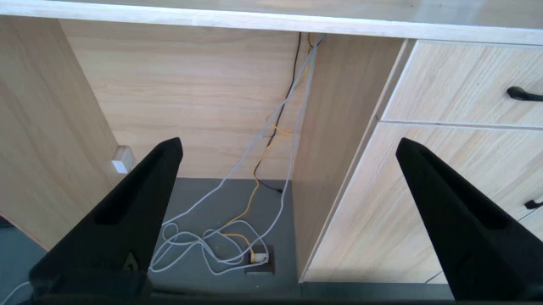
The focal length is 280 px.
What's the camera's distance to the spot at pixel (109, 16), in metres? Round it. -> 0.30 m.
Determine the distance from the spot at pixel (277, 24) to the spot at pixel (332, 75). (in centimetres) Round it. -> 40 cm.
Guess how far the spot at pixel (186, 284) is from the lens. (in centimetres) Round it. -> 104 cm.
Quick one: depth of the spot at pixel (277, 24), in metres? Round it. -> 0.30 m.
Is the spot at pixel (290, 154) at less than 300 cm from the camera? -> Yes.
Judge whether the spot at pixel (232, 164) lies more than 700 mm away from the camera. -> Yes.
